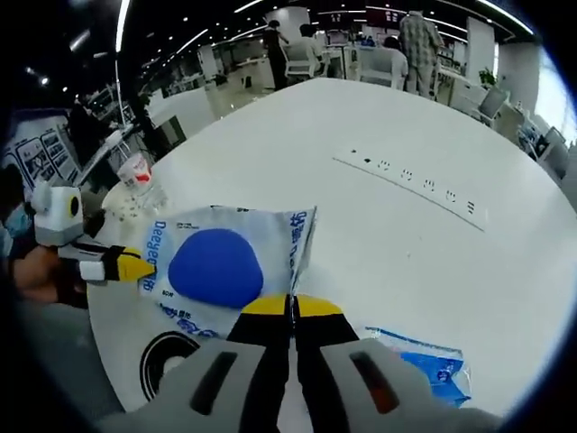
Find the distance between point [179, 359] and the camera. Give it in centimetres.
Approximately 13.8 centimetres.
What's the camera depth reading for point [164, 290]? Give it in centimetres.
Roughly 17.2 centimetres.
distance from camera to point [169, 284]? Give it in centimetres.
Roughly 17.4 centimetres.
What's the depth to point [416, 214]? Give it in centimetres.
21.2 centimetres, roughly.
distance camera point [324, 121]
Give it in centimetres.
Somewhere near 40.7 centimetres.
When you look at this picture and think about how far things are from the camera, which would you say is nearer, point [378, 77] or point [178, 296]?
That would be point [178, 296].
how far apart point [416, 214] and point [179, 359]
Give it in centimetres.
Close to 33.8 centimetres.
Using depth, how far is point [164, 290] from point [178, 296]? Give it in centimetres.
I'd say 2.2 centimetres.
